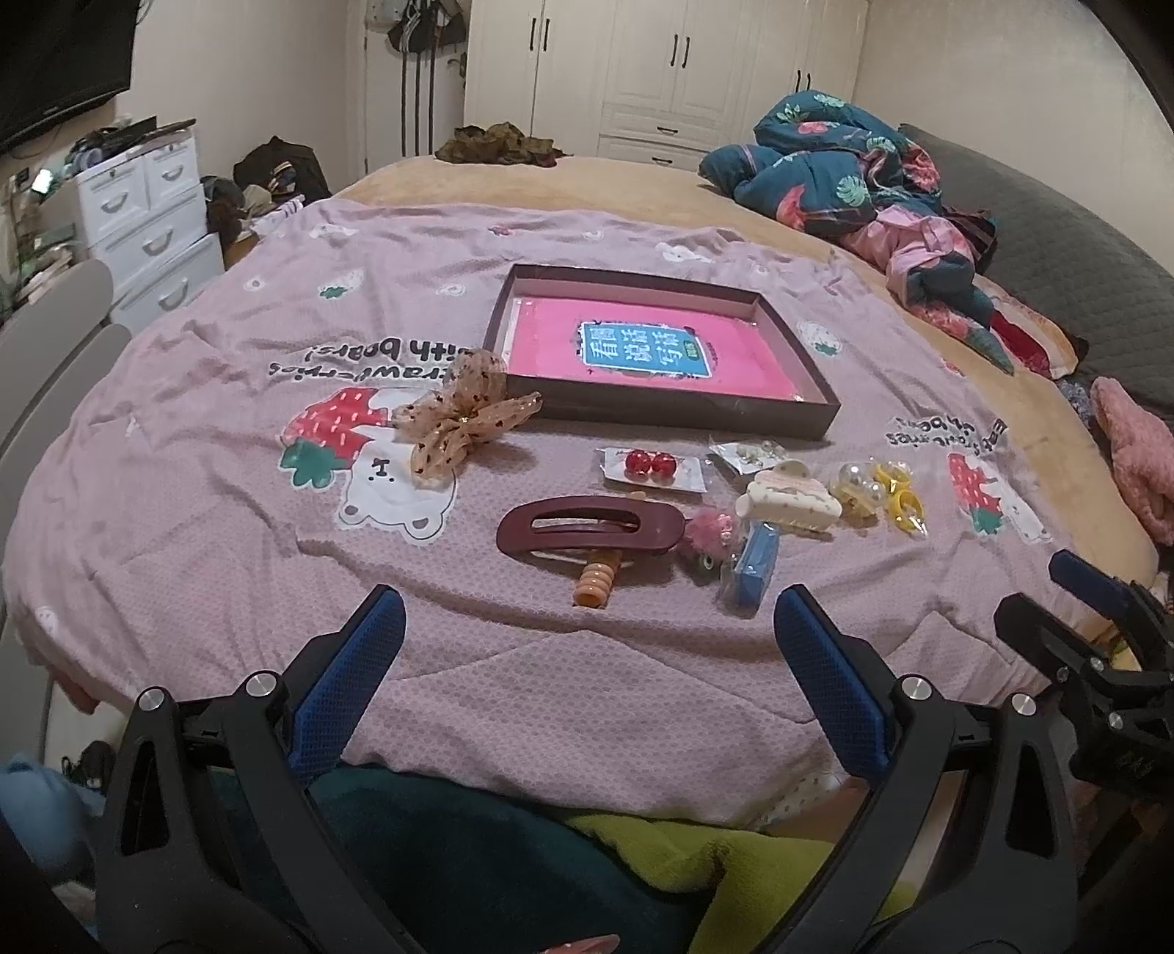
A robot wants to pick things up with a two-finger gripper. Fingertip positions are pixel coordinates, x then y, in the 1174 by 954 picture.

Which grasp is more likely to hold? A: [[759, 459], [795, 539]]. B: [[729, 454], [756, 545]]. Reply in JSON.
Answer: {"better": "A", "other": "blocked"}

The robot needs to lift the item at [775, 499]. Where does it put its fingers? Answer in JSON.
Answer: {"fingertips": [[780, 457], [812, 545]]}

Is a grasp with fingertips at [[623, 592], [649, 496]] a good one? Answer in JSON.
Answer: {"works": true}

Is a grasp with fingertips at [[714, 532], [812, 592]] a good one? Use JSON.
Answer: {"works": false, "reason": "finger_hits_object"}

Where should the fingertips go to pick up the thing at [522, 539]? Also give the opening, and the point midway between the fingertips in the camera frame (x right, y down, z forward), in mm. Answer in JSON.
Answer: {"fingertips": [[630, 599], [663, 497]], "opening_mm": 78, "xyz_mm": [37, 45, 263]}

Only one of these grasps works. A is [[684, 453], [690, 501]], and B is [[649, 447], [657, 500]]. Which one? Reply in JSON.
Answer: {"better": "B", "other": "misses"}

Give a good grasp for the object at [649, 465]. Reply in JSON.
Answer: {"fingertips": [[589, 459], [704, 483]]}

